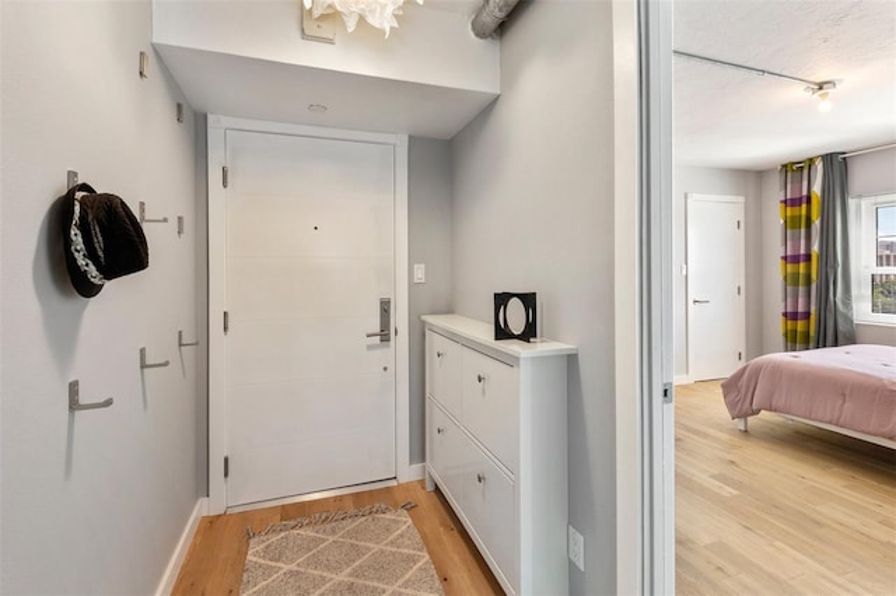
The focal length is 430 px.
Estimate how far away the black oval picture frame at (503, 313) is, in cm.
173.7
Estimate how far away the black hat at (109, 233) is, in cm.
106.9
